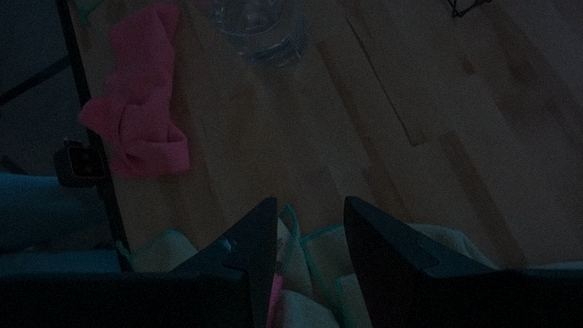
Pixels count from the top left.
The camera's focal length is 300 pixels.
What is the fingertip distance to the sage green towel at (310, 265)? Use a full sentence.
The distance from the fingertips to the sage green towel at (310, 265) is 8.8 inches.
